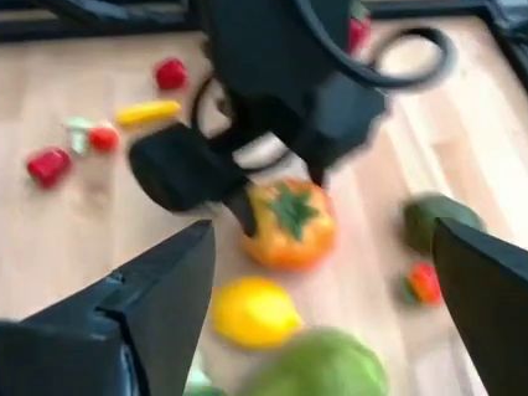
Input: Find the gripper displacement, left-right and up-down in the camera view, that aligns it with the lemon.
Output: left by 2.7 cm, then down by 14.5 cm
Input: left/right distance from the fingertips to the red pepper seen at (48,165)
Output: left by 21.9 cm
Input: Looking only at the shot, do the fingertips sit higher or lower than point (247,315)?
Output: higher
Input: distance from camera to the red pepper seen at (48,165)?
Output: 35.8 cm
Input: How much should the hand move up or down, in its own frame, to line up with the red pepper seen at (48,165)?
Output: down by 6.3 cm
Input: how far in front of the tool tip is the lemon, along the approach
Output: 13.8 cm
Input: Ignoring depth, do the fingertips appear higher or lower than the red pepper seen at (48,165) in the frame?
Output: lower
